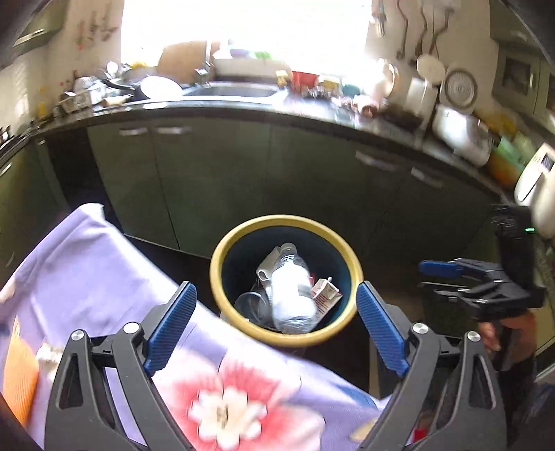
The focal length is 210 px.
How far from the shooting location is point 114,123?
1.836ft

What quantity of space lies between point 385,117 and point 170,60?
3.757 feet

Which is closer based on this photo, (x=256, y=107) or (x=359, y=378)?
(x=256, y=107)

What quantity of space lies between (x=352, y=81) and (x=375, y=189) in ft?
2.228

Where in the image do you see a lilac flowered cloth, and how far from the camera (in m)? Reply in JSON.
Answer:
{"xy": [103, 277], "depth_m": 0.206}

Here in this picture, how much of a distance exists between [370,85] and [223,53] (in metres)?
0.758

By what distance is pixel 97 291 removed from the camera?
18.9 cm

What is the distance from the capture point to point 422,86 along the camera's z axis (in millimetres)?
642

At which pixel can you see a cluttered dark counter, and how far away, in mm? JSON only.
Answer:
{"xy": [242, 103], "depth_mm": 532}

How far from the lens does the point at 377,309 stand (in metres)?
0.086

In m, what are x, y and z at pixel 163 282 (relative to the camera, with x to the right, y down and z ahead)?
(-0.139, 0.070, 0.230)

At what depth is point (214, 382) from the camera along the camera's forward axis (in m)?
0.155

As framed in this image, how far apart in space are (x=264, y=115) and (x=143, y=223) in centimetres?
81.9

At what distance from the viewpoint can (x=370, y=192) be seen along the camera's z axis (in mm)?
625

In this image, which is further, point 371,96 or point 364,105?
point 371,96

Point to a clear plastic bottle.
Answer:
[291,291]

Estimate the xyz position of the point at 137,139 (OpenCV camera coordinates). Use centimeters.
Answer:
(-50.6, -31.2, 60.7)

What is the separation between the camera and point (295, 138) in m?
0.552

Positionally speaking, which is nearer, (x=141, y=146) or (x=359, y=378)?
(x=141, y=146)

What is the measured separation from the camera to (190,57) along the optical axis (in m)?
0.806

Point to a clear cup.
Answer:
(251,305)
